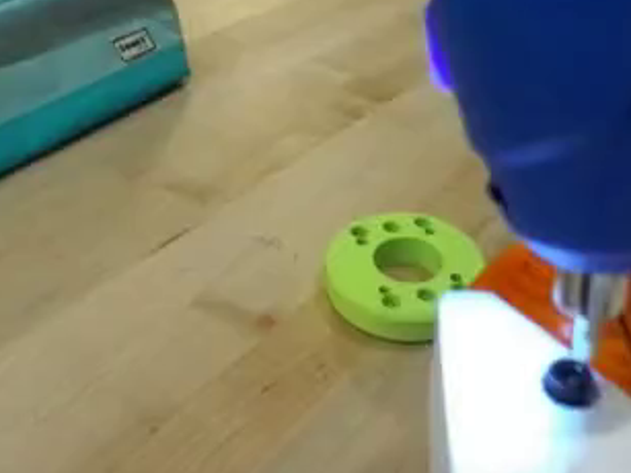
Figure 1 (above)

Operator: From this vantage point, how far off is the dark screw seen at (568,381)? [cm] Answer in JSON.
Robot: {"result_cm": 9.1}
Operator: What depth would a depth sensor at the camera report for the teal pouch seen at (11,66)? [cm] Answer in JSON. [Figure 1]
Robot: {"result_cm": 45.4}
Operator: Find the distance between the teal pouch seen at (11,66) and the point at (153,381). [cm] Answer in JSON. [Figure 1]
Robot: {"result_cm": 21.7}
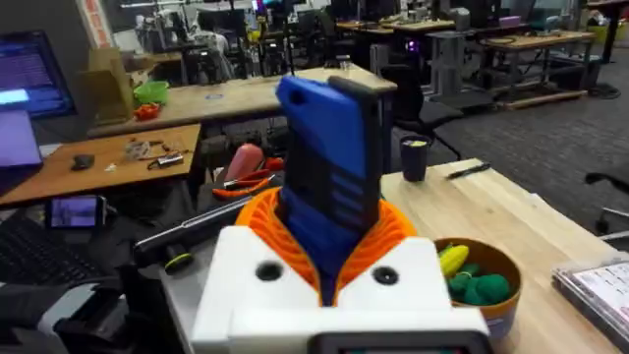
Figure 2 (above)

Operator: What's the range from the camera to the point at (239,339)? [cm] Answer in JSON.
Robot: {"result_cm": 7.0}
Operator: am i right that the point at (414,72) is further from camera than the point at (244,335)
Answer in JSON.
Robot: {"result": true}
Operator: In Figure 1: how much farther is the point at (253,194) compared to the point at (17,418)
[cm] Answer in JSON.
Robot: {"result_cm": 12.2}
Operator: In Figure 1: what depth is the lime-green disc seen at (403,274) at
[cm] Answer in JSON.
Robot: {"result_cm": 41.2}
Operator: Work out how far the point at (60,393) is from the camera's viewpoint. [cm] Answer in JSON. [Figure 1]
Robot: {"result_cm": 35.1}
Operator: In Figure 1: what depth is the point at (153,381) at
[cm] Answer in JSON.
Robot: {"result_cm": 35.6}
